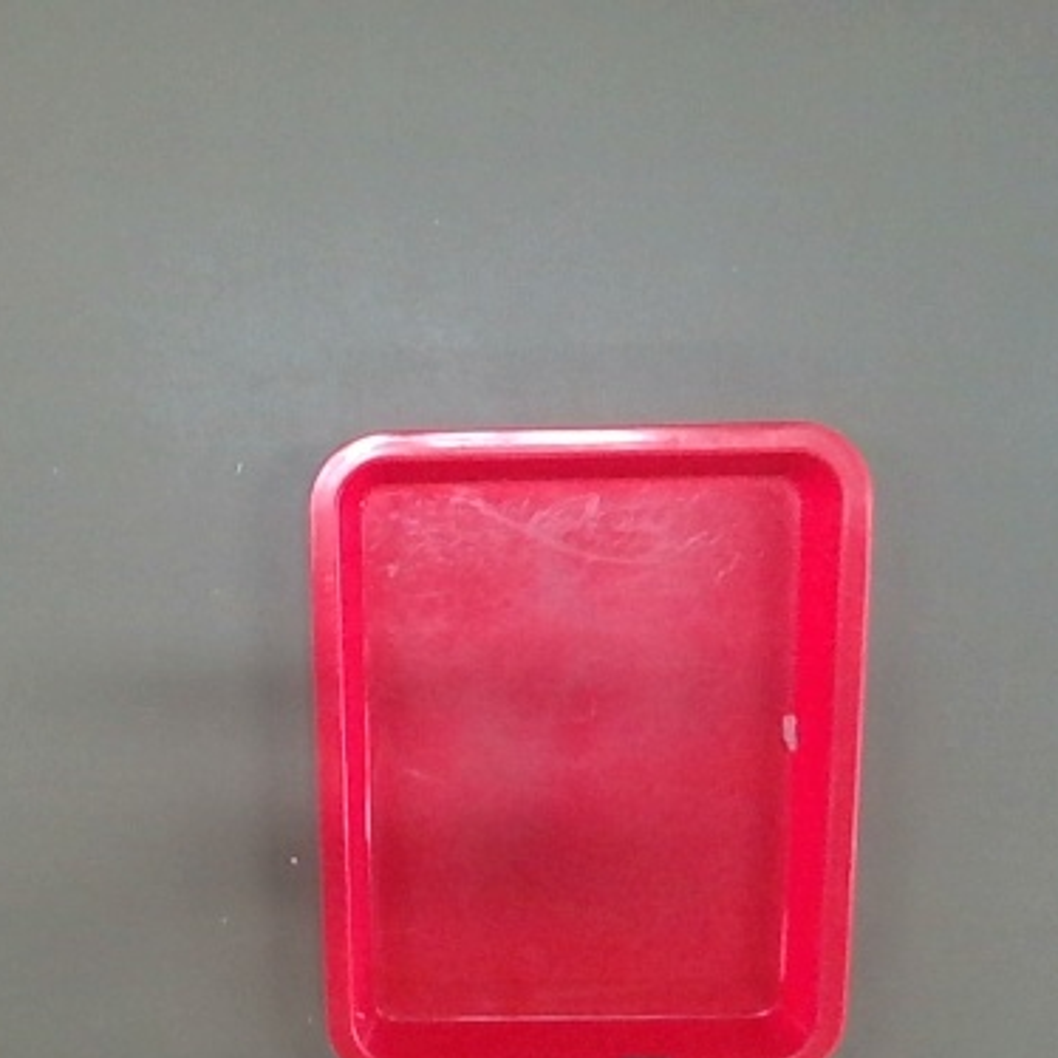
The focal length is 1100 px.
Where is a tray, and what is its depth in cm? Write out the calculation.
Position in the image: (581, 753)
Opposite edges: (318, 761), (861, 752)
Size in the image = sqrt((861 - 318)^2 + (761 - 752)^2) = 543 px
Real size: about 26.5 cm
Depth = focal length * real size / size in the image = 1100 * 26.5 / 543 = 53.7 cm
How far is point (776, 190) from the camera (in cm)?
51.3
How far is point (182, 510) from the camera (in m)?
0.549
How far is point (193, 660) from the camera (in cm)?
56.1
